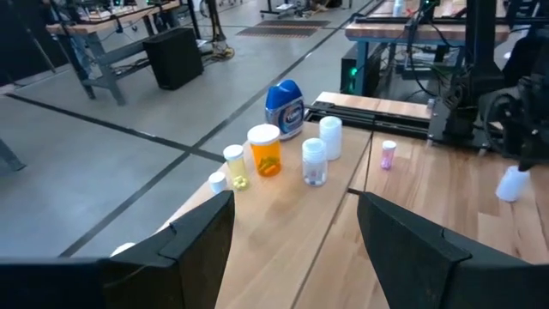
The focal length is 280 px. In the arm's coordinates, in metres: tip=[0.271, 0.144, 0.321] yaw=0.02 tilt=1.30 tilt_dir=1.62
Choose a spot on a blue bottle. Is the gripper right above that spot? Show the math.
Blue bottle: at (285, 110)
Where the gripper would land: below the picture
Error right in the picture ≈ -0.010 m
Error up in the picture ≈ 0.335 m
Picture right, in the arm's axes = (cos(yaw), sin(yaw)) = (cos(0.02), sin(0.02)) = (1.000, 0.020)
Picture up, in the arm's axes = (-sin(yaw), cos(yaw)) = (-0.020, 1.000)
Move = error right * picture right + error up * picture up = -0.010 * (1.000, 0.020) + 0.335 * (-0.020, 1.000) = (-0.017, 0.335) m
Goal = tip + move = (0.271, 0.144) + (-0.017, 0.335) = (0.254, 0.479) m
Length of the move = sqrt((-0.017)^2 + 0.335^2) = 0.335 m
Lined up (within 0.02 m)? 0.335 >= 0.02, so no
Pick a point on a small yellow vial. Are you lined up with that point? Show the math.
Small yellow vial: at (233, 153)
Where the gripper would land: below the picture
Error right in the picture ≈ -0.081 m
Error up in the picture ≈ 0.228 m
Picture right, in the arm's axes = (cos(yaw), sin(yaw)) = (cos(0.02), sin(0.02)) = (1.000, 0.020)
Picture up, in the arm's axes = (-sin(yaw), cos(yaw)) = (-0.020, 1.000)
Move = error right * picture right + error up * picture up = -0.081 * (1.000, 0.020) + 0.228 * (-0.020, 1.000) = (-0.086, 0.226) m
Goal = tip + move = (0.271, 0.144) + (-0.086, 0.226) = (0.185, 0.370) m
Length of the move = sqrt((-0.086)^2 + 0.226^2) = 0.242 m
Lined up (within 0.02 m)? 0.242 >= 0.02, so no
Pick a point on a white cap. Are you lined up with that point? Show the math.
White cap: at (263, 134)
Where the gripper would land: below the picture
Error right in the picture ≈ -0.042 m
Error up in the picture ≈ 0.258 m
Picture right, in the arm's axes = (cos(yaw), sin(yaw)) = (cos(0.02), sin(0.02)) = (1.000, 0.020)
Picture up, in the arm's axes = (-sin(yaw), cos(yaw)) = (-0.020, 1.000)
Move = error right * picture right + error up * picture up = -0.042 * (1.000, 0.020) + 0.258 * (-0.020, 1.000) = (-0.047, 0.257) m
Goal = tip + move = (0.271, 0.144) + (-0.047, 0.257) = (0.224, 0.401) m
Length of the move = sqrt((-0.047)^2 + 0.257^2) = 0.261 m
Lined up (within 0.02 m)? 0.261 >= 0.02, so no
